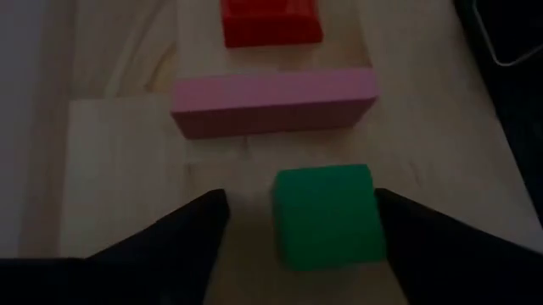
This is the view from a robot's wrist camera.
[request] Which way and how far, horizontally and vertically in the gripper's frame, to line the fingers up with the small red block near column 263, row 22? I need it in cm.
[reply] You'd move 1.4 cm to the left and 6.9 cm up.
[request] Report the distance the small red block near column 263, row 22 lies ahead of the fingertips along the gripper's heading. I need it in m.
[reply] 0.034 m forward.
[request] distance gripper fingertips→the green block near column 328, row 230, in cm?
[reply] Looks like 2.8 cm.
